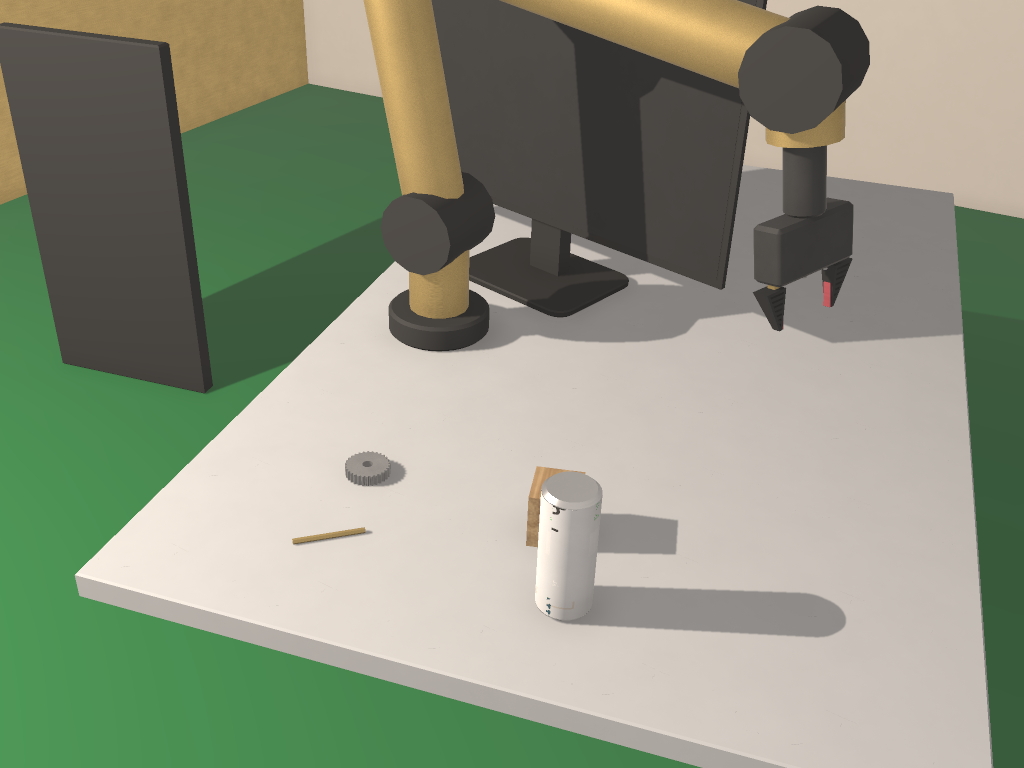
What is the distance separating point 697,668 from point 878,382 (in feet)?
1.91

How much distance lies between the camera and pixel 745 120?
1271mm

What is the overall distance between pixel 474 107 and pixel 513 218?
27.0 centimetres

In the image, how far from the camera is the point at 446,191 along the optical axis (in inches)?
52.30

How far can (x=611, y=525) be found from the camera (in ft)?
3.63

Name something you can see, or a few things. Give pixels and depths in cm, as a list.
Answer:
- can [567,545]: 93.7 cm

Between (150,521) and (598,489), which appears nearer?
(598,489)

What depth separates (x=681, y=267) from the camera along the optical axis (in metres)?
1.41

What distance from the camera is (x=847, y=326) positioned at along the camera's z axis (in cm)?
150.1

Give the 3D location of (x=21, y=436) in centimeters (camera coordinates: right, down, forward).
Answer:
(-104.0, 11.1, 230.4)

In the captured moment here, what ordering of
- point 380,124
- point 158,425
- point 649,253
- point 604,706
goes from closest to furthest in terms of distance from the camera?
point 604,706, point 649,253, point 158,425, point 380,124

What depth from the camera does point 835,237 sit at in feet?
3.79

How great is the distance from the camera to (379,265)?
3.09m

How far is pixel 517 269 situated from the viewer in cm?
160.2

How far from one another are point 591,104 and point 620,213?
0.15m

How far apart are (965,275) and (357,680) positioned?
88.73 inches

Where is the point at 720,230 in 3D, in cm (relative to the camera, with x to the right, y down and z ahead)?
(25.9, -19.1, 135.0)

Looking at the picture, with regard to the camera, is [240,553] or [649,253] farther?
[649,253]
